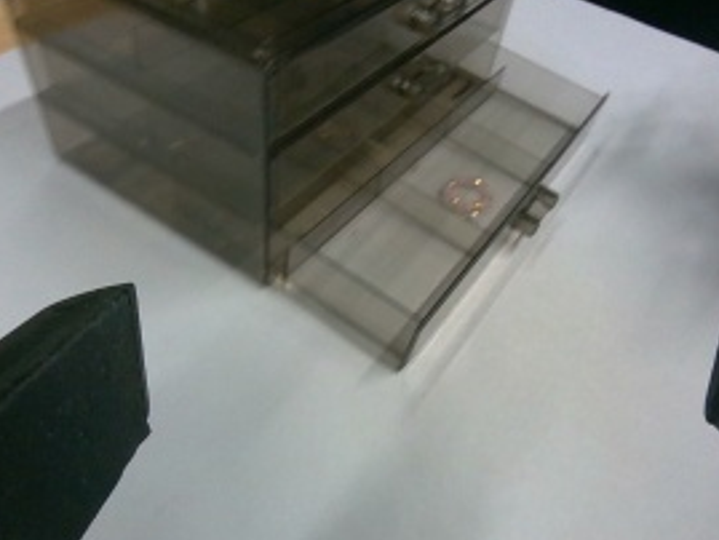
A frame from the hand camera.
Input: Quick one: the surface at x=290, y=487 nearer the lens than the surface at x=573, y=228?
Output: yes
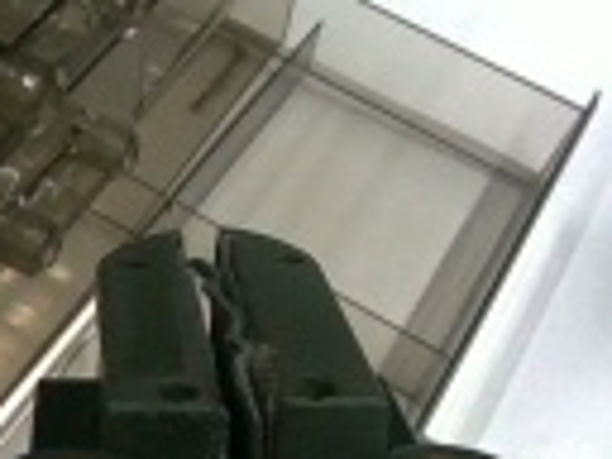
Input: Quick one: the surface at x=547, y=50 nearer the lens than the surface at x=413, y=74?
Output: no
